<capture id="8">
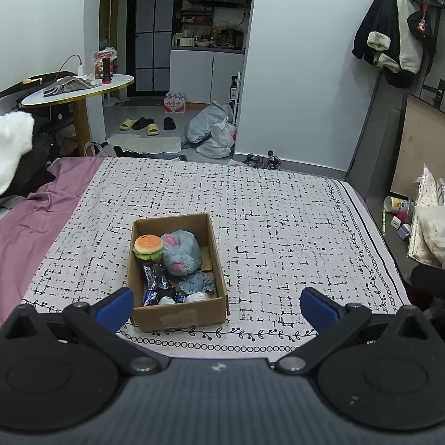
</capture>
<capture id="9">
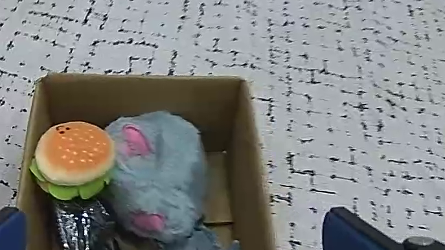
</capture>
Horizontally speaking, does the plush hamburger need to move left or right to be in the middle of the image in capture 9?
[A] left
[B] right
[B]
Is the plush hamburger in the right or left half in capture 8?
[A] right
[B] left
[B]
